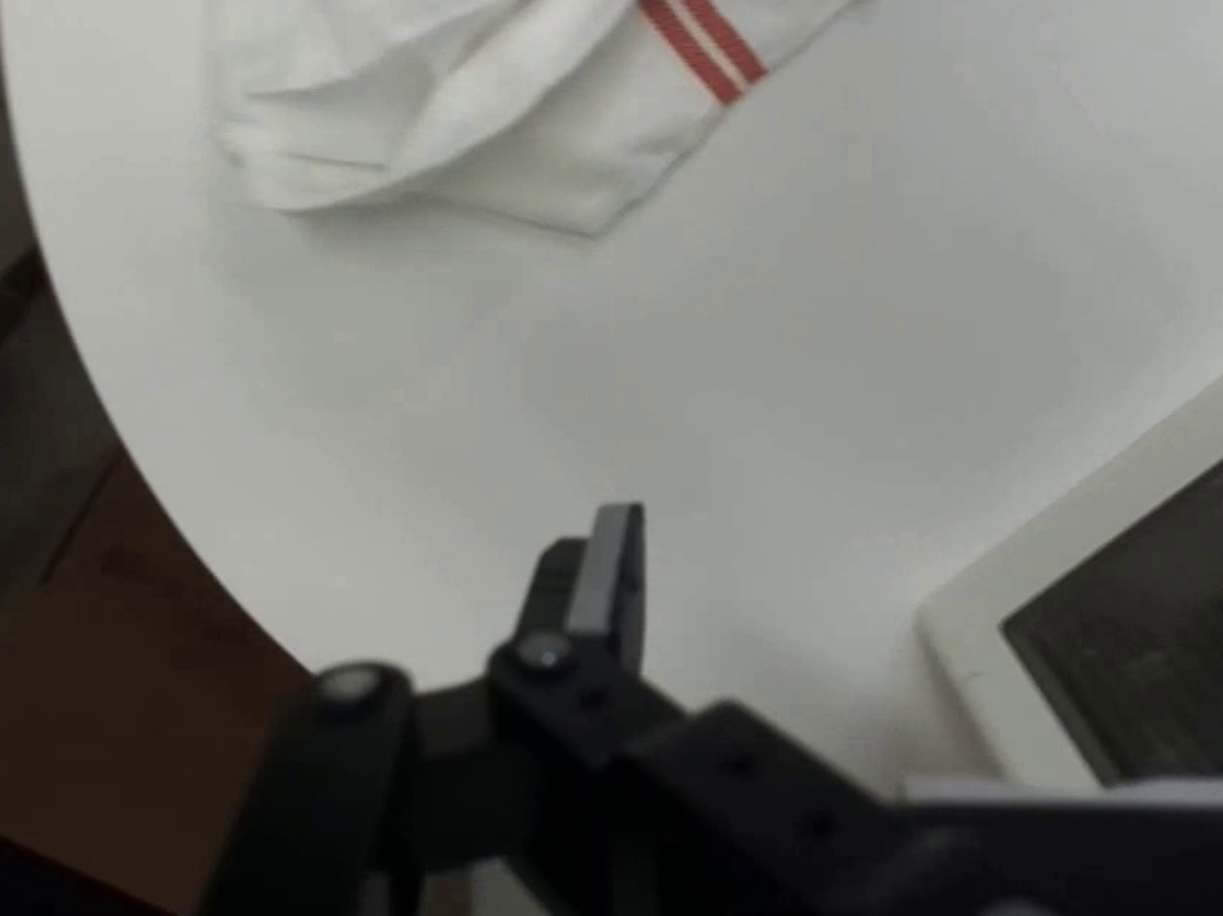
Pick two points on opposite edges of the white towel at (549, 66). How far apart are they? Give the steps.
Real span ≈ 21.4 cm
Edges: (213, 66), (775, 66)
Apparent span = 775 − 213 = 562 px
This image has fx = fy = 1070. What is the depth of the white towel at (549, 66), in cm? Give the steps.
Distance = focal length × real span / apparent span = 1070 × 21.4 / 562 = 40.7 cm
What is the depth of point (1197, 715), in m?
0.460
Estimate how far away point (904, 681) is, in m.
0.620
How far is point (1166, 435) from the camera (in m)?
0.558
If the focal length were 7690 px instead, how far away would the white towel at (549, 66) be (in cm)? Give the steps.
Distance = focal length × real span / apparent span = 7690 × 21.4 / 562 = 292.8 cm
